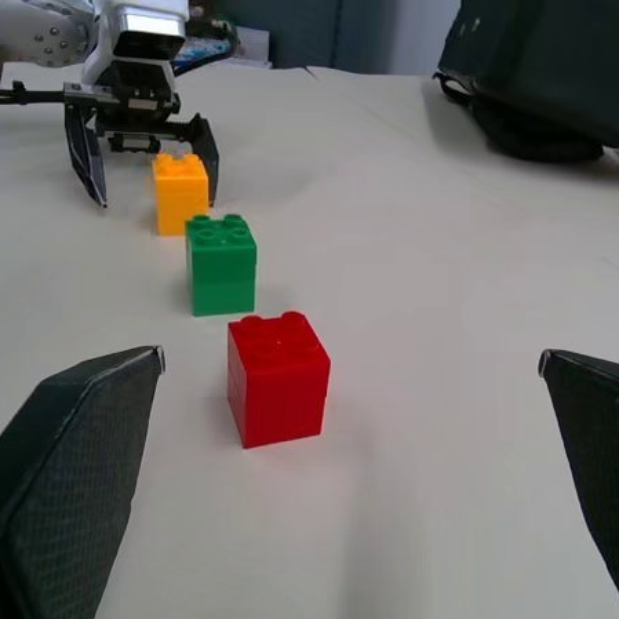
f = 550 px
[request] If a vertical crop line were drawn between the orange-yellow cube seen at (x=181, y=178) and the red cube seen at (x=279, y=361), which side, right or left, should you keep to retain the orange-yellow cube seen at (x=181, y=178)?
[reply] Left
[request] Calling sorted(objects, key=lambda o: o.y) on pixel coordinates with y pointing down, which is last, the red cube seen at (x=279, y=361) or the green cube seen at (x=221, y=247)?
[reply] The red cube
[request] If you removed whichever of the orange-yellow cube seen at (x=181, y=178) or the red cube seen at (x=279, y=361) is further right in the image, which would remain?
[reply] The orange-yellow cube
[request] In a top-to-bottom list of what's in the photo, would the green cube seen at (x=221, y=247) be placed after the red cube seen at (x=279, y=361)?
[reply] No
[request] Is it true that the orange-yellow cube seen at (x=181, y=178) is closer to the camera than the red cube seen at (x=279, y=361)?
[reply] No
